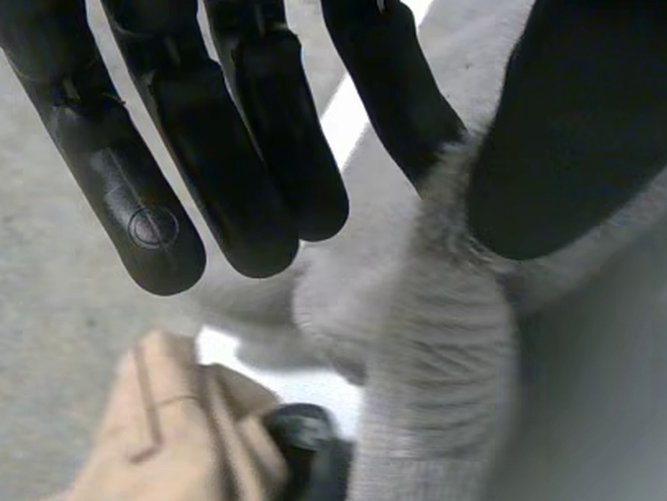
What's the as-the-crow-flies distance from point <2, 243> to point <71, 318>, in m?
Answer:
0.093 metres
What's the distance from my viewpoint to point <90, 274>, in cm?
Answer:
62.9 centimetres
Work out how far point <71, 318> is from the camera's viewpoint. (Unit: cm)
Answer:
62.1 centimetres
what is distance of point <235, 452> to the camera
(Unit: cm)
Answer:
24.1 centimetres
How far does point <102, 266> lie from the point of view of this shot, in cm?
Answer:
63.3 centimetres
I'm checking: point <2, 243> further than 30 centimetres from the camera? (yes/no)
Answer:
Yes
